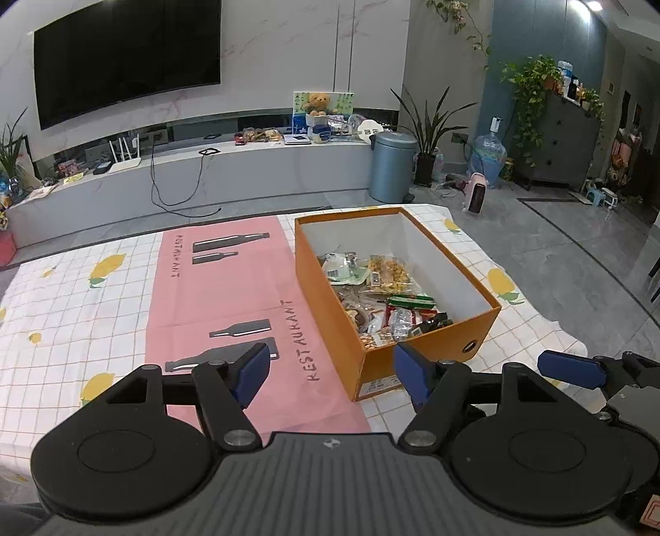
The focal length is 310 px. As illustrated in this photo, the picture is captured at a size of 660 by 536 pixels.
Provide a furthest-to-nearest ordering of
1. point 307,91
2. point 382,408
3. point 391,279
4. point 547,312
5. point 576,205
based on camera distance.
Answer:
1. point 576,205
2. point 307,91
3. point 547,312
4. point 391,279
5. point 382,408

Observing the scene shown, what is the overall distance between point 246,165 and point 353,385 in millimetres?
1466

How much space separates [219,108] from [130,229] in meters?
0.849

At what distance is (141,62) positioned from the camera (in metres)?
1.094

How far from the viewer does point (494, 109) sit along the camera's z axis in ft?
6.554

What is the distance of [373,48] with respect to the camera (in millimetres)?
1522

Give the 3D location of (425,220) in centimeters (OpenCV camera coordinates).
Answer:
(24.1, -14.2, 76.2)

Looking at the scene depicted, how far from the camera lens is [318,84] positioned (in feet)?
5.245

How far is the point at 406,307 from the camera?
502 mm

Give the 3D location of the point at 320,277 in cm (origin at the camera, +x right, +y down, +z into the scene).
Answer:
(-1.6, 0.3, 41.3)

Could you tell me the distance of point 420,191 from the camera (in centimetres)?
190.2

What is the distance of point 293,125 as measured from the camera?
1.700 m

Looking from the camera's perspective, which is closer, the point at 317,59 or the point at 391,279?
the point at 391,279

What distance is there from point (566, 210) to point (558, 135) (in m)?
0.712

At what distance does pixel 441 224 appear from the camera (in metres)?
0.745

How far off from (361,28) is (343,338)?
1899 millimetres

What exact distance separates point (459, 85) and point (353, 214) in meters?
2.036

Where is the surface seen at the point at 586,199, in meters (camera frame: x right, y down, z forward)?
(2.805, -0.844, 2.469)

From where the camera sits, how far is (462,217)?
168.4 cm

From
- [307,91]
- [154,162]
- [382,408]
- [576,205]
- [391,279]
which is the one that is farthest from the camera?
[576,205]

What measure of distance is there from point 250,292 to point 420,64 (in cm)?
199.5

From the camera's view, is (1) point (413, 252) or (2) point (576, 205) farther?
(2) point (576, 205)

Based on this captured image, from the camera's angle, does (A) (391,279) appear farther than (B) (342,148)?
No
